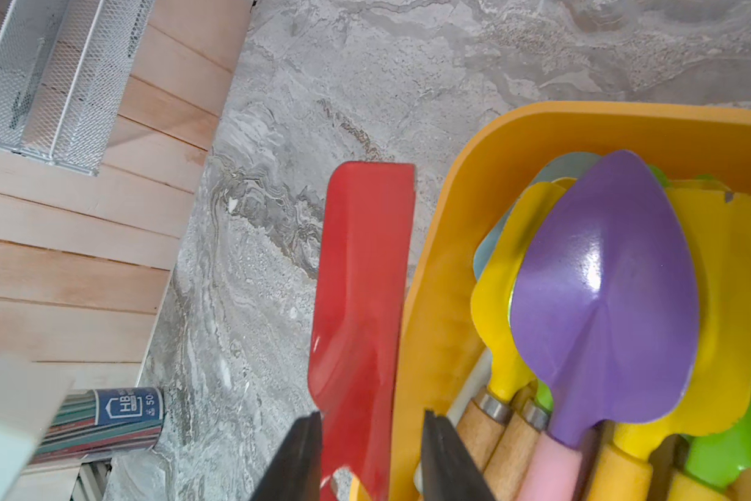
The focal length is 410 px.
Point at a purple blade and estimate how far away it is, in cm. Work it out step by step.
Location: (603, 317)
Endpoints: (511, 329), (693, 265)
Span in the image = sqrt((693 - 511)^2 + (329 - 265)^2) = 193 px
Physical span ≈ 7.8 cm
Depth = focal length * physical span / span in the image = 410 * 7.8 / 193 = 16.6 cm
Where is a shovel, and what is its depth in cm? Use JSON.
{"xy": [725, 222], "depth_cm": 14.4}
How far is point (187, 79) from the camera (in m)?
0.621
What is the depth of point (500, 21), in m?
0.307
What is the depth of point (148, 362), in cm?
53.6
